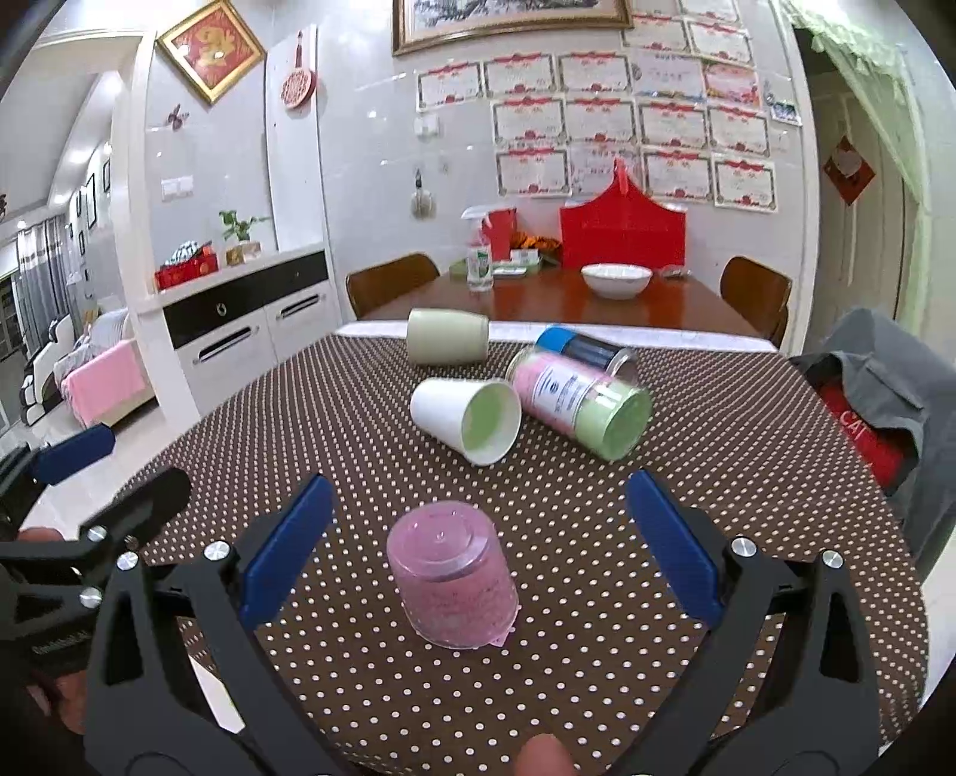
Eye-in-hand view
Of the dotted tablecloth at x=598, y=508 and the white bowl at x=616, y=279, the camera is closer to the dotted tablecloth.
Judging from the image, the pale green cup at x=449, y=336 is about 11.1 cm long.
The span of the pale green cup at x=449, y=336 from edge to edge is 7.7 cm.
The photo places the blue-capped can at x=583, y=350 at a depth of 38.3 cm.
